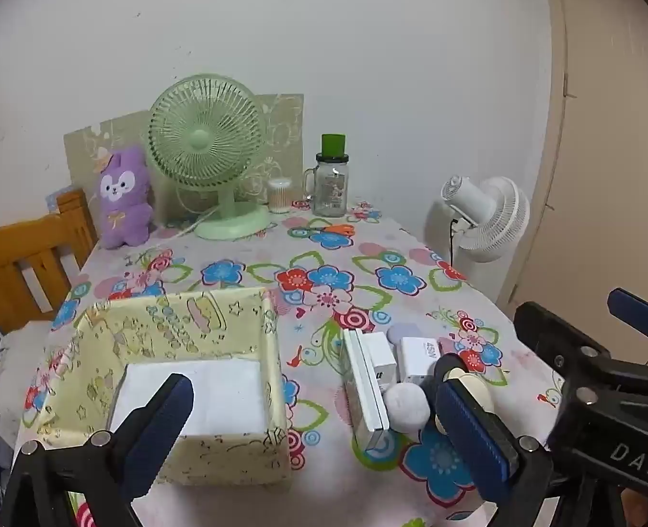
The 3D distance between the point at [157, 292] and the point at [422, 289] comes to 41.9 centimetres.
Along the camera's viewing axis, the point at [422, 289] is 44.4 centimetres out.
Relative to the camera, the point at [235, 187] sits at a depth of 69.6 centimetres.
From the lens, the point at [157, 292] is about 41.3 centimetres away.
